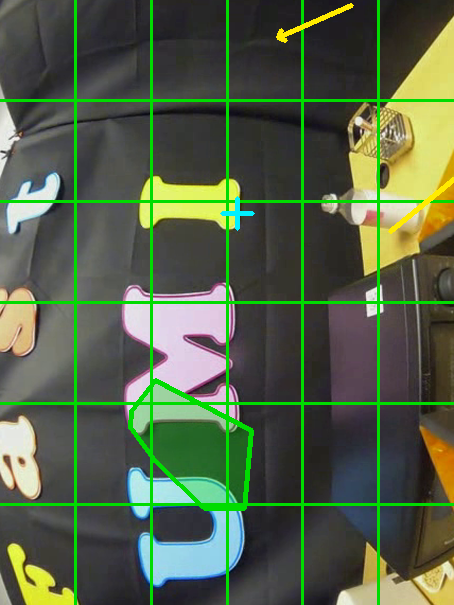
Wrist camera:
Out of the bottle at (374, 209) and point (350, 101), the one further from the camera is point (350, 101).
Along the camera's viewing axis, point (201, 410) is 80.4cm out.
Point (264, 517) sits 71.6cm from the camera.
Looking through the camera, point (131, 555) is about 69.2cm away.
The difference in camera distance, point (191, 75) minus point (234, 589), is 31.4cm.
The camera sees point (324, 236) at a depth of 92.3cm.
